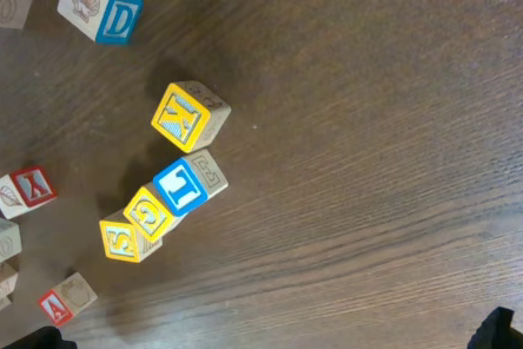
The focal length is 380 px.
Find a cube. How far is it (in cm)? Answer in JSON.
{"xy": [22, 192], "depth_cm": 29.8}
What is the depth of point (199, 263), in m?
0.295
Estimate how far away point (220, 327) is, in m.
0.310
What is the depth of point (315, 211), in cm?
24.7
